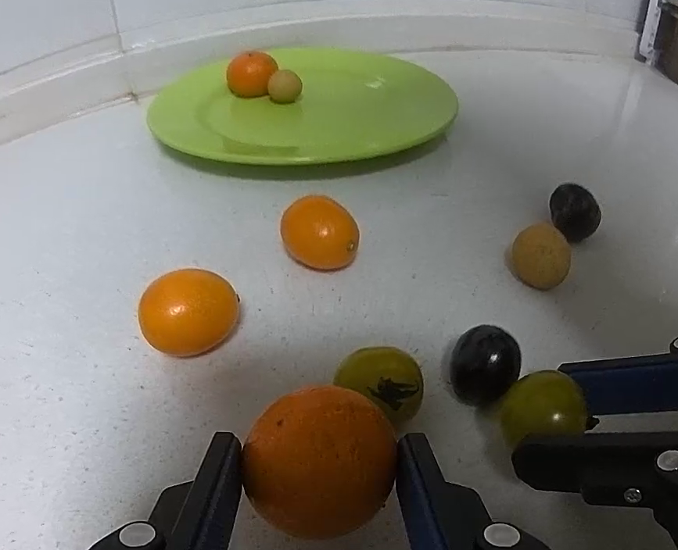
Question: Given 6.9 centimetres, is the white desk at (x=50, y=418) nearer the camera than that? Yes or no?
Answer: No

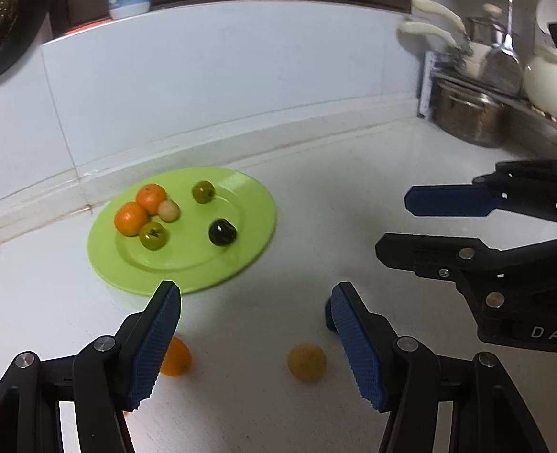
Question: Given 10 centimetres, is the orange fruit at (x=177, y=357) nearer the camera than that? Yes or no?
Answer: No

